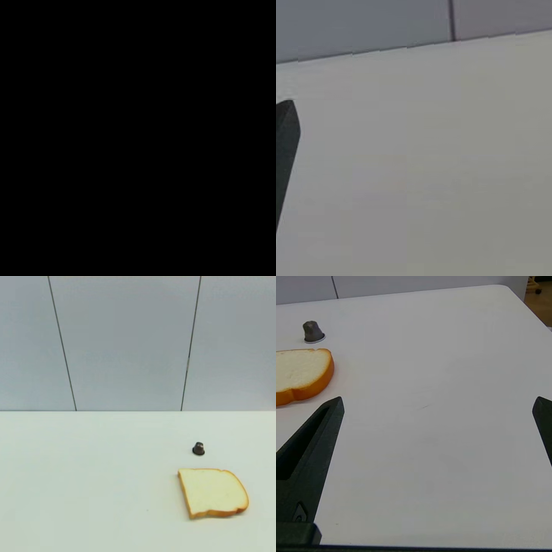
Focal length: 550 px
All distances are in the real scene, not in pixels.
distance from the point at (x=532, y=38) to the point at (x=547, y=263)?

approximately 0.334 metres

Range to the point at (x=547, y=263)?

approximately 0.362 metres

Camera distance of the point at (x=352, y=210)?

approximately 0.431 metres

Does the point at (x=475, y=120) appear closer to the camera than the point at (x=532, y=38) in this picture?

yes

